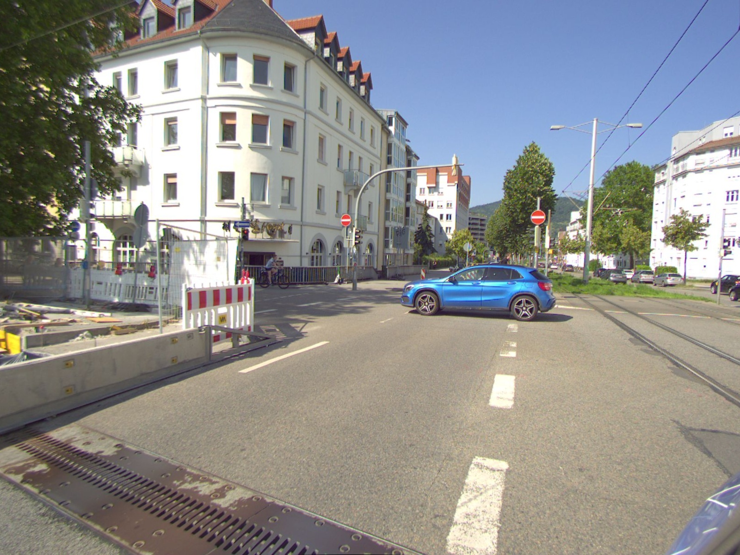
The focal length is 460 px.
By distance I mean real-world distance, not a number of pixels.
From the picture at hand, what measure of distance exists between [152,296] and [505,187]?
27427mm

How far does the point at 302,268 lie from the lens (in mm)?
25224

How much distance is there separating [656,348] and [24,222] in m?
16.2

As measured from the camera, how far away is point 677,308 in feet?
56.3

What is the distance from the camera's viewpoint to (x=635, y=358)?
749cm

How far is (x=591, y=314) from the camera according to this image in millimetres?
14204

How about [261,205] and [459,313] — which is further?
[261,205]

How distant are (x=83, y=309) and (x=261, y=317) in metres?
4.74

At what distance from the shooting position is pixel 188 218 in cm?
2781

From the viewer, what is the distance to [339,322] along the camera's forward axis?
36.4 ft

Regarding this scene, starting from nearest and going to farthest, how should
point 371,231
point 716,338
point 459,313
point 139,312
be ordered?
1. point 716,338
2. point 139,312
3. point 459,313
4. point 371,231

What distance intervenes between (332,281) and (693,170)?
61791mm

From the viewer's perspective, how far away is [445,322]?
457 inches

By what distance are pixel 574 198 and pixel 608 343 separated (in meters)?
30.2

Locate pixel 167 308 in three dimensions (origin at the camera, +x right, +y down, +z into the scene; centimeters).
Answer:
(-304, 44, 678)

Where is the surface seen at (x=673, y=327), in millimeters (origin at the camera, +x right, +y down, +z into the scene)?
(7745, 1223, 12053)

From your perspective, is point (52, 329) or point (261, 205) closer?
point (52, 329)

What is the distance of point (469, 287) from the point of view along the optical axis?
1305cm

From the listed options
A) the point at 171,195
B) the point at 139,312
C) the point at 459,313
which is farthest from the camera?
the point at 171,195

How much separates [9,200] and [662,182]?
3379 inches

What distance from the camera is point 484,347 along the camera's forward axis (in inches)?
325

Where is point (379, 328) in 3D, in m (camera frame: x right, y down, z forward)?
(0.20, 1.09, 10.25)
